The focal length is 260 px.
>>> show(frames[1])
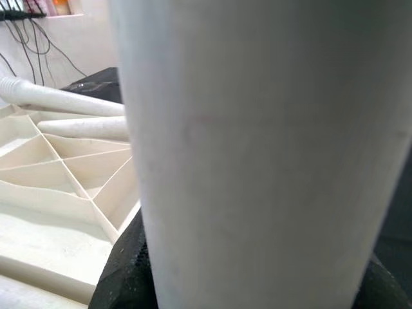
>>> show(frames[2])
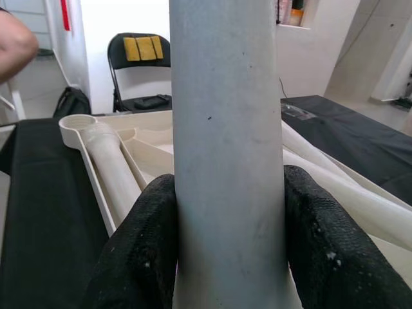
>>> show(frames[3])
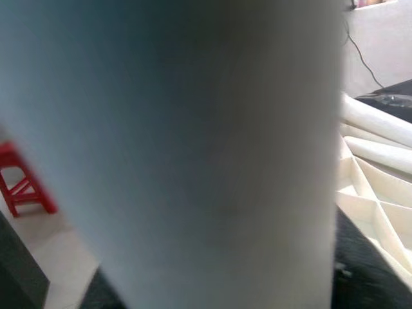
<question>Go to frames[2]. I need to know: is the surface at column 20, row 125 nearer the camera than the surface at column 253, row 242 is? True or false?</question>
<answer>false</answer>
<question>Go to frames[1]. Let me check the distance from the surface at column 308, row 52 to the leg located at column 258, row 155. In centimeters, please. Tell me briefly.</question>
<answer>About 1.8cm, straight-line.</answer>
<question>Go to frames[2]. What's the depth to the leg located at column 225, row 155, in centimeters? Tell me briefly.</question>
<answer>7.2cm, roughly.</answer>
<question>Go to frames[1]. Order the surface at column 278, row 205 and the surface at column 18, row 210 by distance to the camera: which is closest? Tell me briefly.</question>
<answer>The surface at column 278, row 205, it seems.</answer>
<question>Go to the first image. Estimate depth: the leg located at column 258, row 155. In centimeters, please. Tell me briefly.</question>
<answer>Close to 4.6cm.</answer>
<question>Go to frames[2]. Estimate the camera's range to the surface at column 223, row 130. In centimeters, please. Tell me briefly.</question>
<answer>Estimated at 7.3cm.</answer>
